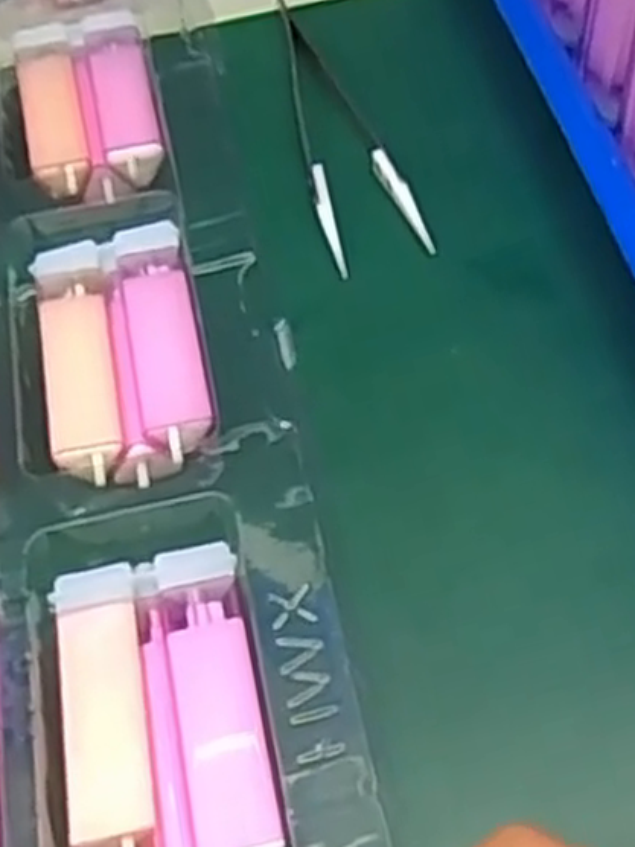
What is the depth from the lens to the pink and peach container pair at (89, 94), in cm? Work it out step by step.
Edges: (68, 23), (108, 201)
Physical size across the line of sight ≈ 5.6 cm
Size in pixels = √((108 − 68)² + (201 − 23)²) = 182 px
Focal length ≈ 1120 px
Distance = focal length × physical size ÷ size in pixels = 1120 × 5.6 ÷ 182 = 34.5 cm
